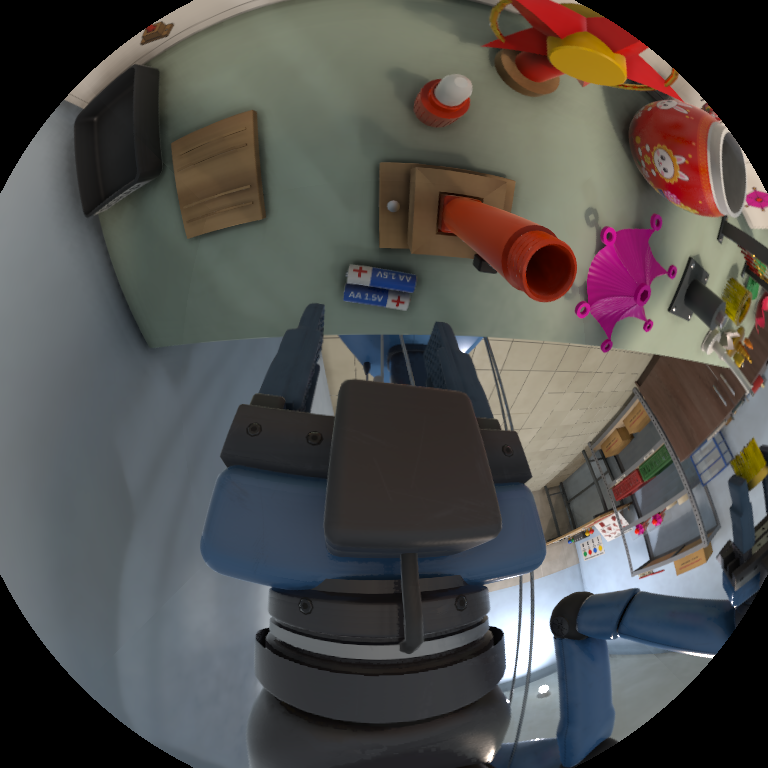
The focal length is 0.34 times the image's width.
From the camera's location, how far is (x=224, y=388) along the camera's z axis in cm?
40.6

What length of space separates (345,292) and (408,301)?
4.7 cm

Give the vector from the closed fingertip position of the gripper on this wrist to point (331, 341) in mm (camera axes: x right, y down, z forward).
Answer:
(-243, -168, 1034)

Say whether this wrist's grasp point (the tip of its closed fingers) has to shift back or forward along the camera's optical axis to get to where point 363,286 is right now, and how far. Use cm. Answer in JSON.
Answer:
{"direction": "forward", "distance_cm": 2.6}

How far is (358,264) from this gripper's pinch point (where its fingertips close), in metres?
0.061

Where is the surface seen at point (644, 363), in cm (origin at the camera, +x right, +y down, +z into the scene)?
(204.5, -16.1, 128.3)

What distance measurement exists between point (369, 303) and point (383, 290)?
0.047 ft

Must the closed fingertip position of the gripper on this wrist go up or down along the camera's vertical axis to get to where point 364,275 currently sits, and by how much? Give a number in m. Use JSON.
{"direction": "up", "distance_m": 0.043}

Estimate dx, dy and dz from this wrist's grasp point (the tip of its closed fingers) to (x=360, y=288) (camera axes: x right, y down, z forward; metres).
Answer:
(-0.013, -0.037, 0.024)

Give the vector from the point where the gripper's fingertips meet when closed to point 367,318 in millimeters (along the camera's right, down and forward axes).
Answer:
(-10, -22, 54)

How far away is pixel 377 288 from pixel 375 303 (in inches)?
0.45

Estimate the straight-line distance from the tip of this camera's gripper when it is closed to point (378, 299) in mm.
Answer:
40

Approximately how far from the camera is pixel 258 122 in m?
0.091

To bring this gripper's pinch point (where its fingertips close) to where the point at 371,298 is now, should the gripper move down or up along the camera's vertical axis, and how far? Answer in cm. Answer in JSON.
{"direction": "up", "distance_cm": 3.0}

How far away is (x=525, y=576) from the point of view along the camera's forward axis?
82.95 inches

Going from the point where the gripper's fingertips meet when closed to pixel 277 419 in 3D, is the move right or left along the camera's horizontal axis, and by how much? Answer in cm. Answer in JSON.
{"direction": "left", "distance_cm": 2.7}

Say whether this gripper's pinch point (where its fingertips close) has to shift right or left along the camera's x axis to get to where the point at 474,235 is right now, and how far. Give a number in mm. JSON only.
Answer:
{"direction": "right", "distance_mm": 37}

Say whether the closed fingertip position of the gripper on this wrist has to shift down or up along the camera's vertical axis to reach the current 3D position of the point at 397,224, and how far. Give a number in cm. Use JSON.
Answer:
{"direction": "up", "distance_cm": 7.1}

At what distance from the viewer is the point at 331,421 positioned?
0.073 m

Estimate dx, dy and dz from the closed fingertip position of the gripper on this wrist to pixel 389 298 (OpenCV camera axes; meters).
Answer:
(0.008, -0.030, 0.027)
